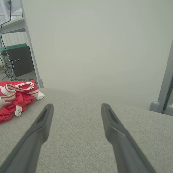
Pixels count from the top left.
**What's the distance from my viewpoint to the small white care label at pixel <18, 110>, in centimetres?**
The camera is 34.8 centimetres from the small white care label at pixel <18, 110>.

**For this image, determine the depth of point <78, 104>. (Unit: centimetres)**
41.2 centimetres, roughly.

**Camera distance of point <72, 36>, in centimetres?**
78.2 centimetres.

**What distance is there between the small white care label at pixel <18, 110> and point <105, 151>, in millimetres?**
Roughly 282 millimetres.

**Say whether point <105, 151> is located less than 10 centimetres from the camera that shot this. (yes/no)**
No.

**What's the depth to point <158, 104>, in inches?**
Approximately 25.5 inches.

